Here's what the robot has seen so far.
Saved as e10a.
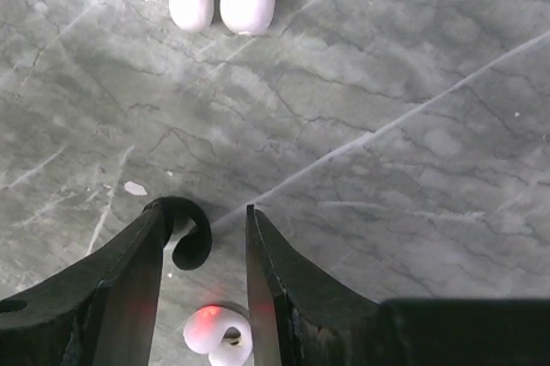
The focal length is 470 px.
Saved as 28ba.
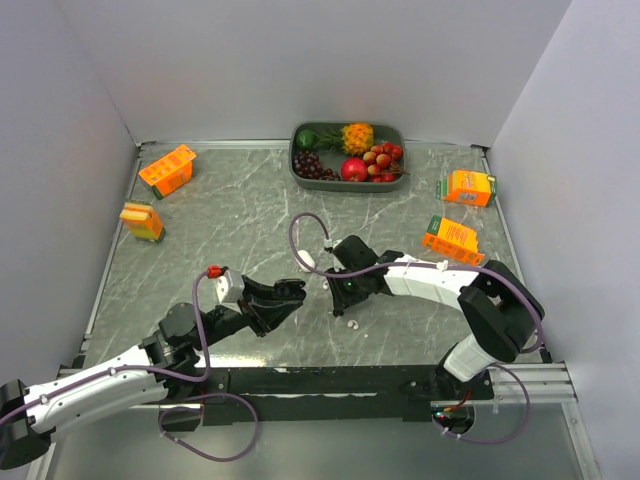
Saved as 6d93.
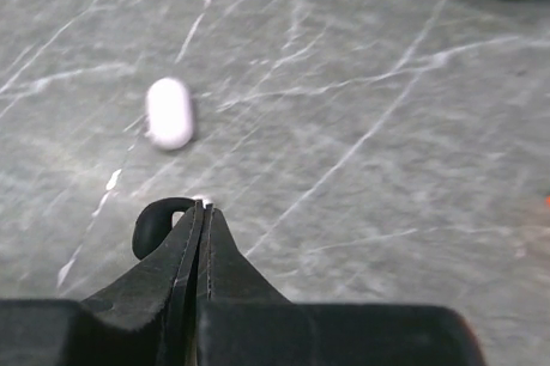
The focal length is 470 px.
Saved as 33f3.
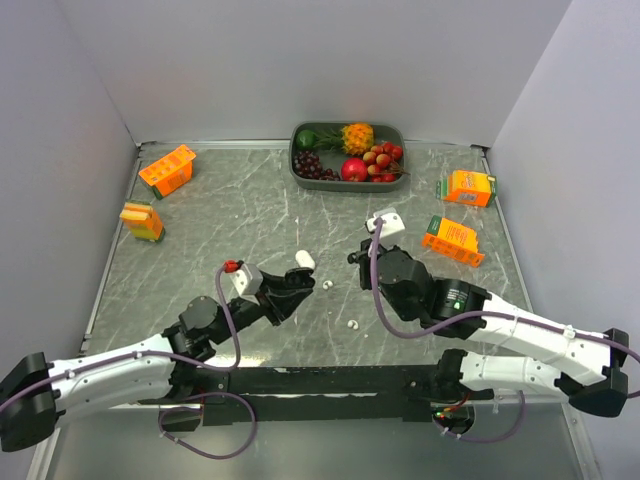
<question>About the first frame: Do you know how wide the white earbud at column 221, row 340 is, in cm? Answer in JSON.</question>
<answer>{"result_cm": 2.7}</answer>
